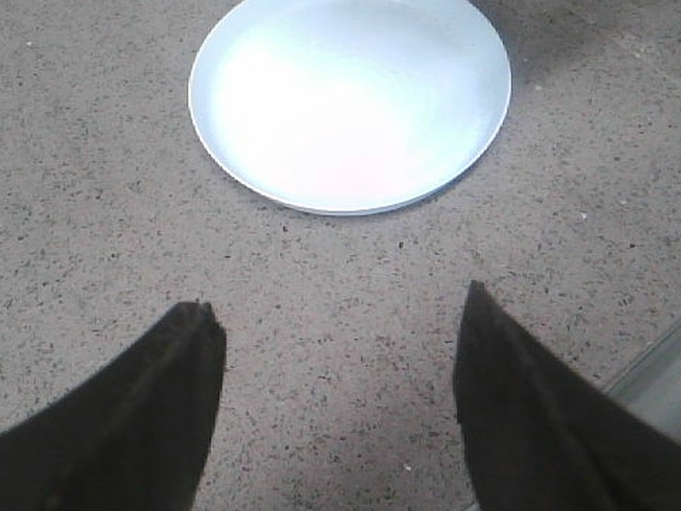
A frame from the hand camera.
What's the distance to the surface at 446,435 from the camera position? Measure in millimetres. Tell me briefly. The surface at 446,435 sits about 312mm away.
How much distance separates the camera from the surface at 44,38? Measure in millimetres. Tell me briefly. It's roughly 445mm from the lens.
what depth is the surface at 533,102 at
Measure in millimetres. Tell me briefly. 396mm from the camera.
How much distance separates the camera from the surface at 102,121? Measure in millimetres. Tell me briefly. It's roughly 409mm from the lens.
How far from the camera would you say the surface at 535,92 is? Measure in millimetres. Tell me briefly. It's 399mm away.
